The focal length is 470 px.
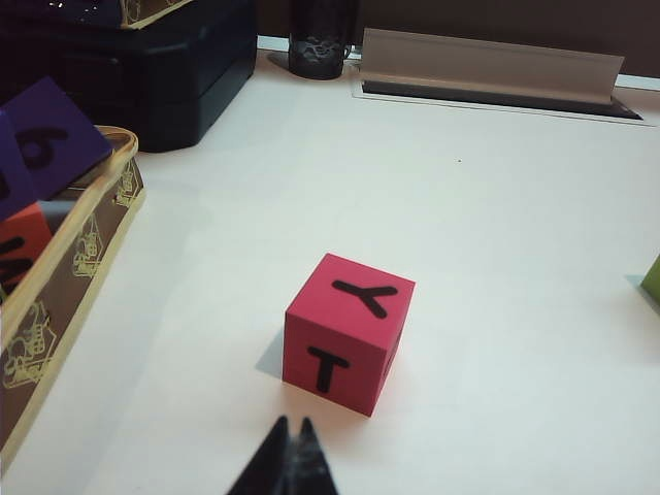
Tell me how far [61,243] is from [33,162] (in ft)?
0.205

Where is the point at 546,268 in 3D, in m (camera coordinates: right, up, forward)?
(0.150, -0.014, 0.341)

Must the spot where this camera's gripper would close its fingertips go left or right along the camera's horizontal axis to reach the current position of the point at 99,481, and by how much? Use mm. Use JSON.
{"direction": "left", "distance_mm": 90}

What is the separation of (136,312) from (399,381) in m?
0.154

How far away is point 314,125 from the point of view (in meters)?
0.502

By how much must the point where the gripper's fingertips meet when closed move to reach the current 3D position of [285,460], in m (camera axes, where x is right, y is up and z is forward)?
(-0.001, -0.002, -0.006)

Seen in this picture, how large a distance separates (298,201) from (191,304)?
0.136 metres

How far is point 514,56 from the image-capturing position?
2.120 feet

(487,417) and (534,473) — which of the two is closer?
(534,473)

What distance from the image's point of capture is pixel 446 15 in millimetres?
654

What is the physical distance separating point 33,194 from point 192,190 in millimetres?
139

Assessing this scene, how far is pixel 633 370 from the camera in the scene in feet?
0.893

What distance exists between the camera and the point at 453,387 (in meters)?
0.251

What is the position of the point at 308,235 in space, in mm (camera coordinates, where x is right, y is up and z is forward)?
(-22, 10, 345)

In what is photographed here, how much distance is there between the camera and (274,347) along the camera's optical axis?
0.260m

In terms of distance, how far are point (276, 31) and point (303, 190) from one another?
39.6cm

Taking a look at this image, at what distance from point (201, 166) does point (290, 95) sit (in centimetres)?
20.1

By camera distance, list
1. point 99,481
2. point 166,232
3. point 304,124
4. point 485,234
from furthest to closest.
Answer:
point 304,124
point 485,234
point 166,232
point 99,481

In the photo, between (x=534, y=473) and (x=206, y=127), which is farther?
(x=206, y=127)

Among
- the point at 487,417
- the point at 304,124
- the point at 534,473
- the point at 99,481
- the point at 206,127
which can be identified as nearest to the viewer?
the point at 99,481

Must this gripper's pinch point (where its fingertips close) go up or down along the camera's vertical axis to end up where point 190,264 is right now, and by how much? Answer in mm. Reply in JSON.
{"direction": "up", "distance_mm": 28}

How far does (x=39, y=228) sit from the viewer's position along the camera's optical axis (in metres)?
0.250

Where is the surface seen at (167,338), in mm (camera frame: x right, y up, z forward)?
(-94, -49, 258)

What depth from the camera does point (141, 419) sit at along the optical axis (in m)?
0.220

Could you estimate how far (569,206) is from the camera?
416 millimetres

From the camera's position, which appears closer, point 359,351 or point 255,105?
point 359,351

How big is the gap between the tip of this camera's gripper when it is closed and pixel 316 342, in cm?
12.1
